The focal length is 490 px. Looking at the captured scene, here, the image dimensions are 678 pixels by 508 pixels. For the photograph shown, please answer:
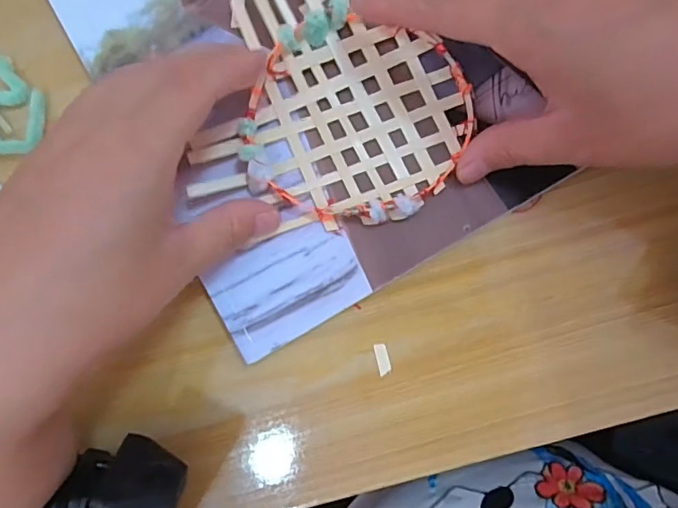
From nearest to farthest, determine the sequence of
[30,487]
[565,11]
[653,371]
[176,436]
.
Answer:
[565,11] < [30,487] < [653,371] < [176,436]

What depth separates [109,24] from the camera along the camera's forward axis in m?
0.253

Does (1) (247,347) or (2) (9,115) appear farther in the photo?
(2) (9,115)

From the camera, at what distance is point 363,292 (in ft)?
0.756

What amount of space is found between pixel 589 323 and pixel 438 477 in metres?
0.142

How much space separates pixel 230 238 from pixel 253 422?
93 mm

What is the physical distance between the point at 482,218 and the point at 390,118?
0.212ft

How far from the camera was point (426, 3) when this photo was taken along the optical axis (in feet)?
0.595

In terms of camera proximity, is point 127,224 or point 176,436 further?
point 176,436

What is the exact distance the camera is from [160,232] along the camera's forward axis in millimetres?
181

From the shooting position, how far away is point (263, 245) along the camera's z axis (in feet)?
0.788

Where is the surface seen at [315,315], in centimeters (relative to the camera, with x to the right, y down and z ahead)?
(-1.1, 2.9, 23.3)

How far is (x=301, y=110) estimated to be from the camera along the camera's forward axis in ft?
0.784

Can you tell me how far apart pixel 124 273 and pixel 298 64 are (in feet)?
0.431

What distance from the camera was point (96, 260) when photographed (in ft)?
0.526

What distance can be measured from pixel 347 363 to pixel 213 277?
3.00 inches

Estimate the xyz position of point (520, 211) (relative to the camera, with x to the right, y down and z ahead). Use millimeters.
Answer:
(86, -20, 230)

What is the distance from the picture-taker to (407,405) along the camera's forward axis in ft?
0.769

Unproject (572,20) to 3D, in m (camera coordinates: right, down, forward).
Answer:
(0.075, -0.076, 0.154)

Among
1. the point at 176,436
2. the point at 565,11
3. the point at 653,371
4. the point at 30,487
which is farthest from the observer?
the point at 176,436

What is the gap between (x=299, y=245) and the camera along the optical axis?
0.779 ft

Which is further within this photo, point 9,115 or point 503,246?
point 9,115

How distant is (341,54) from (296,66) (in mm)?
23
